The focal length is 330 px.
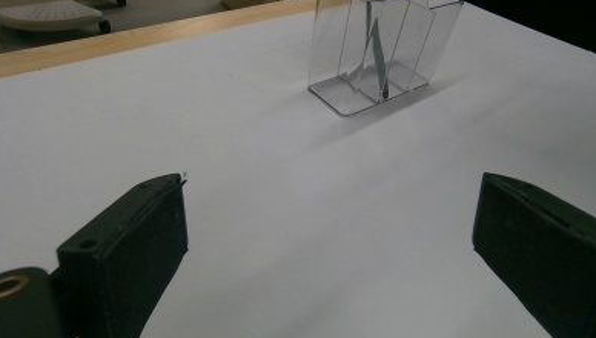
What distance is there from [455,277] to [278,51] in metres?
0.29

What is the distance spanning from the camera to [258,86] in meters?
0.32

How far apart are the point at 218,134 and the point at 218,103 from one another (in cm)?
4.2

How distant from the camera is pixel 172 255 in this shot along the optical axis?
82 millimetres

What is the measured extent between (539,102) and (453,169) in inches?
6.73

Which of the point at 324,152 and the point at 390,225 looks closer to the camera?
the point at 390,225

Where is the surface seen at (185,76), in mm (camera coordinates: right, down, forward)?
(-111, -92, 325)

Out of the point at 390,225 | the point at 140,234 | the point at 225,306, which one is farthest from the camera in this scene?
the point at 390,225

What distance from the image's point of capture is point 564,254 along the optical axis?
0.07m

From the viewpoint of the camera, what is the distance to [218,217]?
0.21 m

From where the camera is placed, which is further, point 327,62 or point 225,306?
point 327,62

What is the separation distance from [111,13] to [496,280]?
209.2 centimetres

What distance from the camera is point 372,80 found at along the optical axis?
0.931 feet

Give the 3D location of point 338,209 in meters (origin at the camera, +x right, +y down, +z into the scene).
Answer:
(0.028, 0.028, 0.227)

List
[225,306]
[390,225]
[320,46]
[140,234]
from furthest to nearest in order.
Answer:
[320,46] → [390,225] → [225,306] → [140,234]

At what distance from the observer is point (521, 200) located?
0.08 meters

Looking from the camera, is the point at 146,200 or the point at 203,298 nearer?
the point at 146,200

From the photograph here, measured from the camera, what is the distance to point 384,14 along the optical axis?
0.24m

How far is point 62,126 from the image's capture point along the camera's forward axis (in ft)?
0.85

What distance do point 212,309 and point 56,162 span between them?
0.16 meters

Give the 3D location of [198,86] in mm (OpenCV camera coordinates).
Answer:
(-94, -78, 314)

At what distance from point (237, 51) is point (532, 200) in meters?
0.34

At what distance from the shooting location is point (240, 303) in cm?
17.7
